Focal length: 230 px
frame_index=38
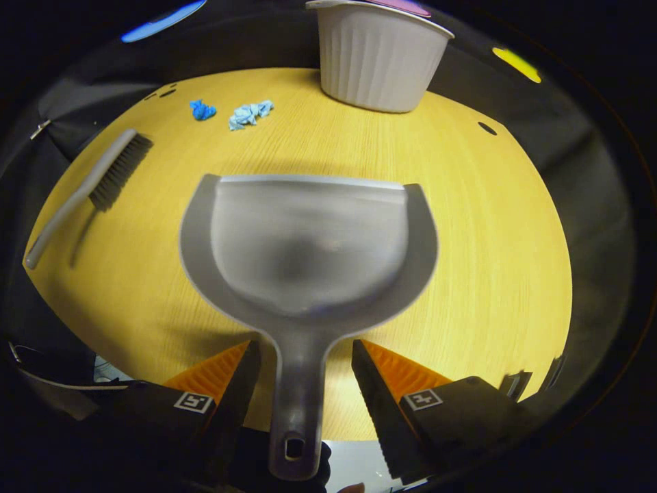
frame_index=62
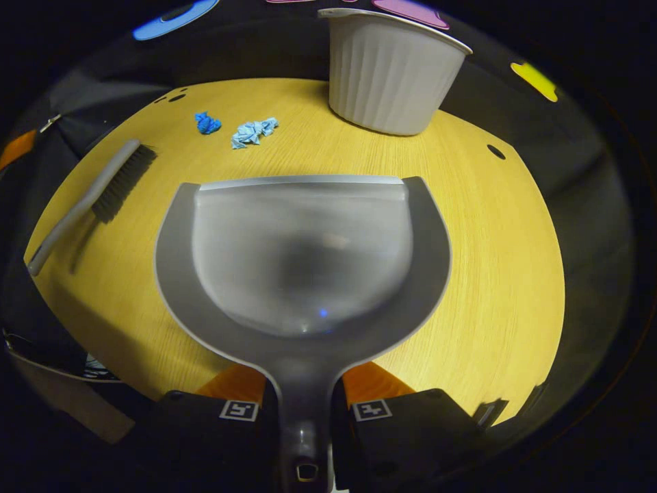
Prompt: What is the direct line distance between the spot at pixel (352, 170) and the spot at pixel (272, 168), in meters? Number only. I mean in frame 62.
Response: 0.094

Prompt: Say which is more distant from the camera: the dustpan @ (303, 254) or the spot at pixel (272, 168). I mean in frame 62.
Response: spot at pixel (272, 168)

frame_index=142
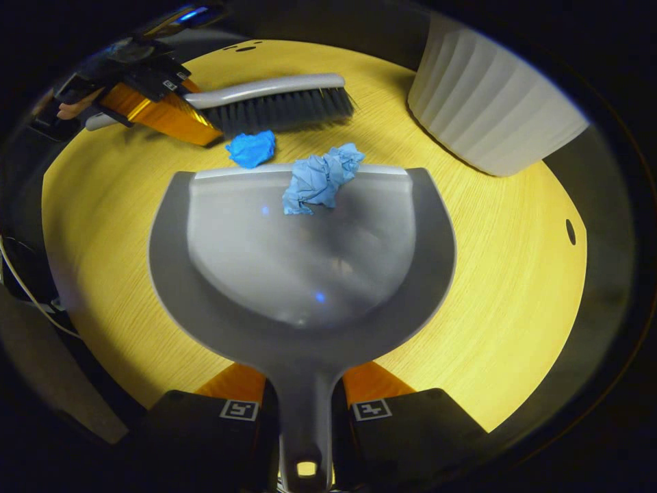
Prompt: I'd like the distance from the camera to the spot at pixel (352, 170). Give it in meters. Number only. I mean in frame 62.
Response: 0.244

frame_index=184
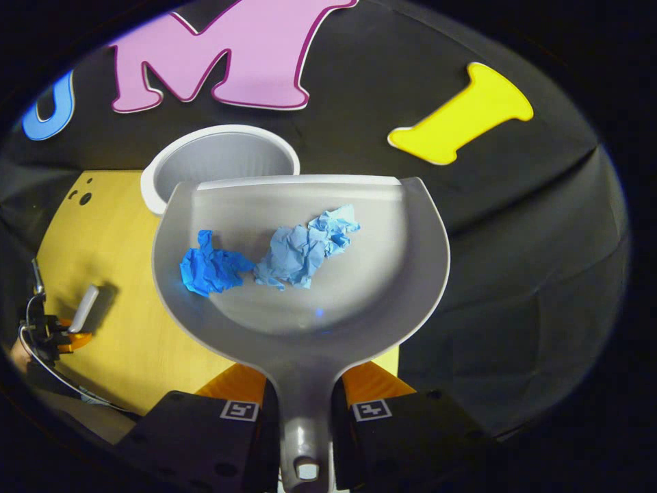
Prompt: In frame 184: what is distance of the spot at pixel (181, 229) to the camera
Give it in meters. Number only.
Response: 0.142

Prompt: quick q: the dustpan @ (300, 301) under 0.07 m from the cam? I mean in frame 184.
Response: No.

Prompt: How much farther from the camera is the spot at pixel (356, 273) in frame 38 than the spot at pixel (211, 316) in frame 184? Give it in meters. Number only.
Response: 0.047

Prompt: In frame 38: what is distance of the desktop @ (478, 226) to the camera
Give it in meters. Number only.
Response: 0.207

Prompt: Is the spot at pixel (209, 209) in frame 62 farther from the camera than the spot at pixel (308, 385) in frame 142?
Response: Yes.

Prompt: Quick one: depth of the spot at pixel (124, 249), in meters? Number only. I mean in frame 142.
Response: 0.154

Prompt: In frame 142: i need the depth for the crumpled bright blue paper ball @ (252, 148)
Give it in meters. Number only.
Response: 0.158

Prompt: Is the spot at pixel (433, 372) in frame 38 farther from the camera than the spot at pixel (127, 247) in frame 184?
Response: No.

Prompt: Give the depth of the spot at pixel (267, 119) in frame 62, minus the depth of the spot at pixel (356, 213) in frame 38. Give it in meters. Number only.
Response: 0.073

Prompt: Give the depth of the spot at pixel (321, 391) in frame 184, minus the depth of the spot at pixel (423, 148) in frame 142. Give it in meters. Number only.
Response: -0.102

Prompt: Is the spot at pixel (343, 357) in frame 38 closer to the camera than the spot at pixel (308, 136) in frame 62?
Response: Yes.

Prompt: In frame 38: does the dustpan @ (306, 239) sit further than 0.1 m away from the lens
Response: Yes.

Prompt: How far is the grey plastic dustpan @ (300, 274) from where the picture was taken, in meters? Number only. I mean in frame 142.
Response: 0.155

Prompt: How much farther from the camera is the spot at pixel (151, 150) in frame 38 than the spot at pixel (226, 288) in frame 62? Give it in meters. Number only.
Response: 0.075

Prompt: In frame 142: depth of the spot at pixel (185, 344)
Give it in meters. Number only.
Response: 0.138

